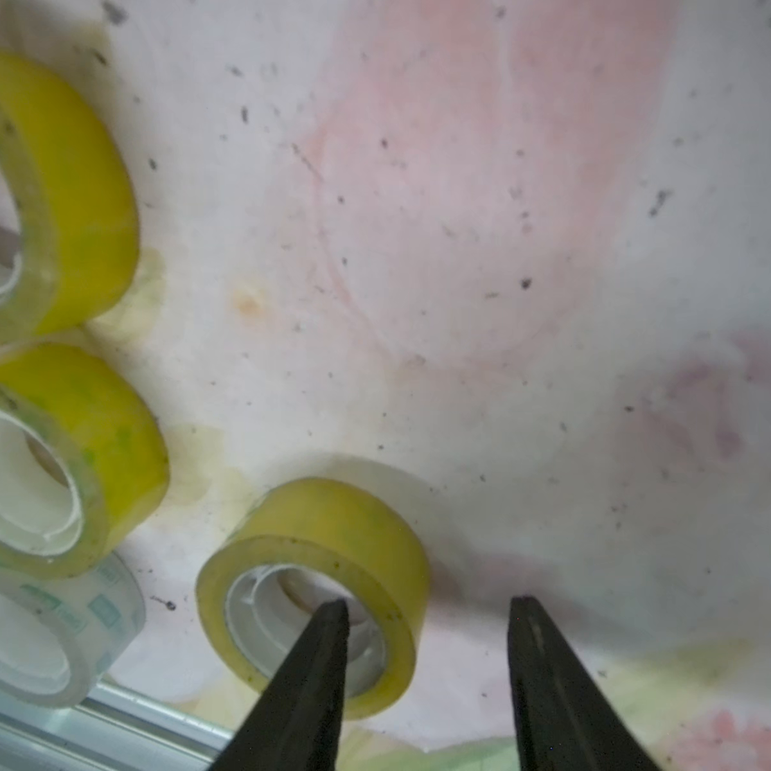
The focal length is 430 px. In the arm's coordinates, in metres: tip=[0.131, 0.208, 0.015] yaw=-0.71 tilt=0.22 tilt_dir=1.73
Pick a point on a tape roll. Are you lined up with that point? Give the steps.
Tape roll: pixel (340, 527)
Spot straight below the gripper: (425, 625)
Error right in the picture ≈ -0.017 m
Error up in the picture ≈ 0.024 m
Picture right, in the arm's axes = (cos(yaw), sin(yaw)) = (cos(-0.71), sin(-0.71)) = (0.758, -0.652)
Picture up, in the arm's axes = (-sin(yaw), cos(yaw)) = (0.652, 0.758)
Move = error right × picture right + error up × picture up = -0.017 × (0.758, -0.652) + 0.024 × (0.652, 0.758) = (0.003, 0.029) m
New position = tip + move = (0.131, 0.208) + (0.003, 0.029) = (0.134, 0.237) m
Distance to move = √(0.003² + 0.029²) = 0.029 m
Lined up (within 0.02 m)? 0.029 ≥ 0.02, so no
